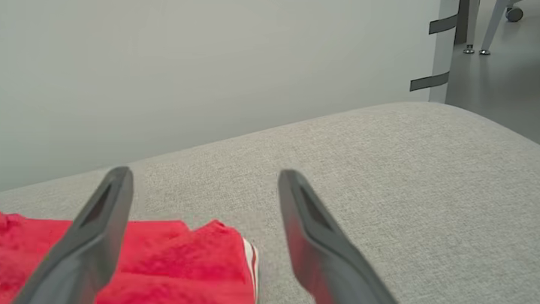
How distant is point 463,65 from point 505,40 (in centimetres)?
37.4

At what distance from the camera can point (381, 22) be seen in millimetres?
582

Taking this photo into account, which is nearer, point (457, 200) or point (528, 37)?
point (457, 200)

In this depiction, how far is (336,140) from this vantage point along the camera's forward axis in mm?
387

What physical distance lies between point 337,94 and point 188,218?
40.3 cm

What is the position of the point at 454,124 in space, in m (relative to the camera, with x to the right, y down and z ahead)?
(0.176, -0.027, 0.404)

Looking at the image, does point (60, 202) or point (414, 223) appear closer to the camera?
point (414, 223)

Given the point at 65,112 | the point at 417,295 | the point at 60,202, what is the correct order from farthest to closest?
the point at 65,112
the point at 60,202
the point at 417,295

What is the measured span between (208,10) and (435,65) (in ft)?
1.23

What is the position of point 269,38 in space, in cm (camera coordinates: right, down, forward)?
(-0.3, -16.6, 54.7)

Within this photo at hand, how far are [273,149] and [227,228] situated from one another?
0.424 ft

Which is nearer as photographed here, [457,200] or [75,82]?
[457,200]

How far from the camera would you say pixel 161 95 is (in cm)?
54.8

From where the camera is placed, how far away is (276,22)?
0.54 meters

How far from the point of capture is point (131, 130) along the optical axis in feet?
1.85

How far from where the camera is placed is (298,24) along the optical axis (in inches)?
21.59

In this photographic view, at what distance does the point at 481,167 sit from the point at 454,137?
50mm

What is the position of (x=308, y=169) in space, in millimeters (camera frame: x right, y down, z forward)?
(32, 15, 341)

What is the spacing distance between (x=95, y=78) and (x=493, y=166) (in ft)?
1.58

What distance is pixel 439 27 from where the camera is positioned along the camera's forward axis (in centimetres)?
61.4

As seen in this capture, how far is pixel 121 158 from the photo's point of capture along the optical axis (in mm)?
583

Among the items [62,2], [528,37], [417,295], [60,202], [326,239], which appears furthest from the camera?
[528,37]

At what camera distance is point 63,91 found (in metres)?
0.51
